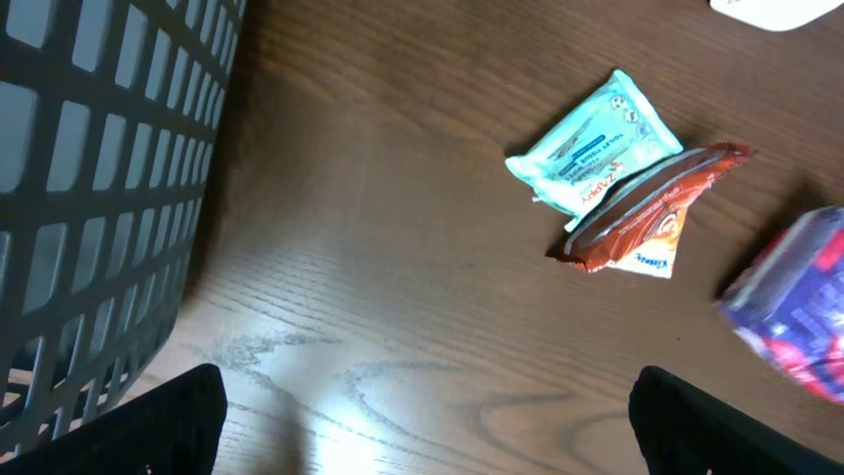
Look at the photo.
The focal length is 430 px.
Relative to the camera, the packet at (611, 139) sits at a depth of 0.338 meters.
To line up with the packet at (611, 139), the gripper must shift right.
